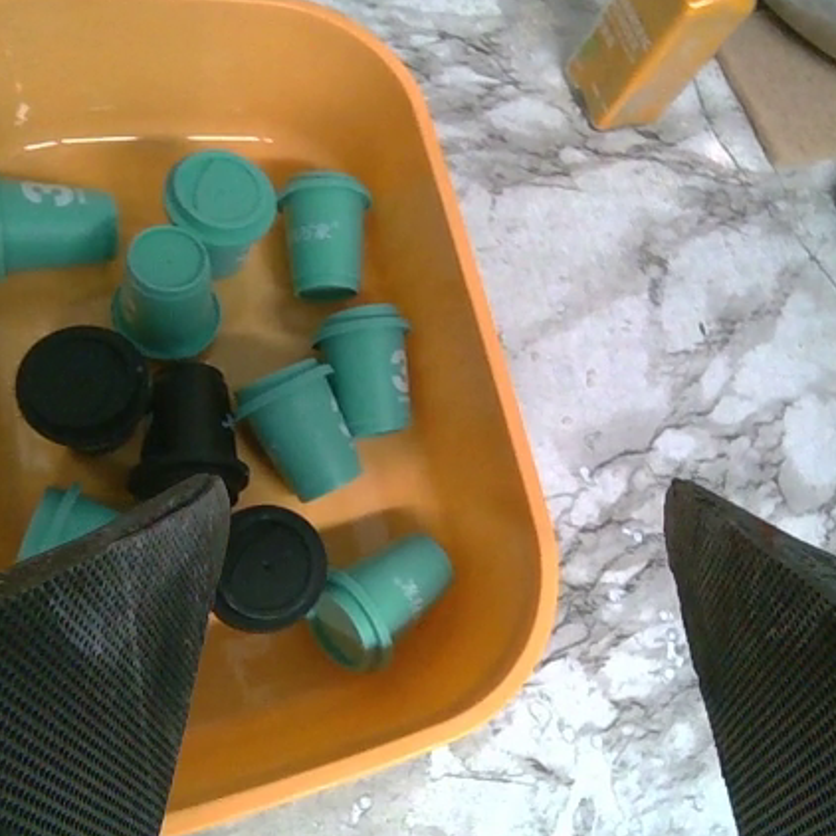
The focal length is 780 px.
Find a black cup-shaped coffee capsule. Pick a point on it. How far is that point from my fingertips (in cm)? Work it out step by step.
Where the fingertips would meet: at (418, 494), depth: about 15.0 cm
Black cup-shaped coffee capsule: at (84, 387), depth: about 22.0 cm
Forward = object depth - fingertip depth = 22.0 - 15.0 = 7.0 cm
Right of the fingertips: about -9.8 cm
Down from the fingertips: about -2.2 cm
Straight-line distance = sqrt(forward^2 + right^2 + down^2) = sqrt(7.0^2 + (-9.8)^2 + (-2.2)^2) = 12.2 cm
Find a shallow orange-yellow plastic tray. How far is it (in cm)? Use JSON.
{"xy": [70, 82], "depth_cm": 26.1}
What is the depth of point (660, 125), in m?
0.401
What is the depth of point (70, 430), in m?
0.218
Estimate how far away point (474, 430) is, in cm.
25.3
